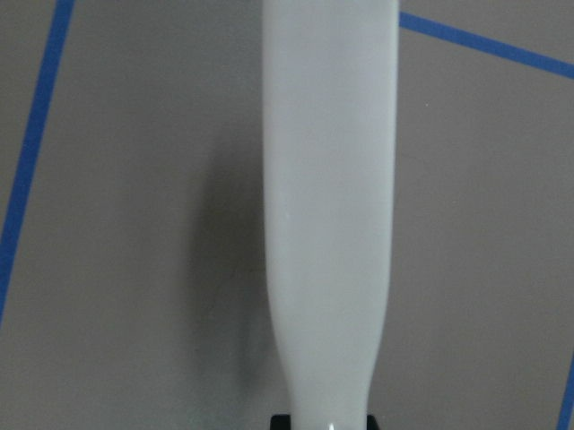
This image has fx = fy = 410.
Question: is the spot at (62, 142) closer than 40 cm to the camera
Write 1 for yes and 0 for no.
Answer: 1

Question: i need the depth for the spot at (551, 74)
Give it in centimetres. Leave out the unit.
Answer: 30.1

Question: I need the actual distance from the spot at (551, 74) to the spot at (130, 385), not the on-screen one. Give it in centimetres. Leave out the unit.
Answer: 36.4

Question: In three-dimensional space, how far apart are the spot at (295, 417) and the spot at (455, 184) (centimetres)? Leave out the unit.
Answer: 22.0

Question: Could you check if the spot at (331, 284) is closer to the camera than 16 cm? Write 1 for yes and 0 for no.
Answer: 1

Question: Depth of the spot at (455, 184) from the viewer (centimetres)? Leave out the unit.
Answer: 29.4

